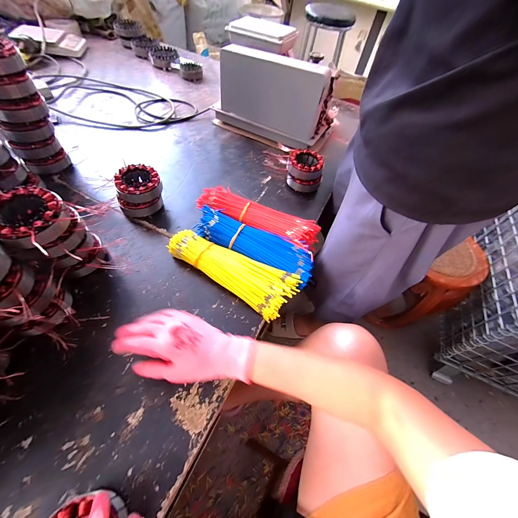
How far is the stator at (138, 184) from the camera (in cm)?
49.8
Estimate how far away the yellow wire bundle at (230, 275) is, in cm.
44.8
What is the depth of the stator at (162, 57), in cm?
100.0
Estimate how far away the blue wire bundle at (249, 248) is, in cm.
48.1
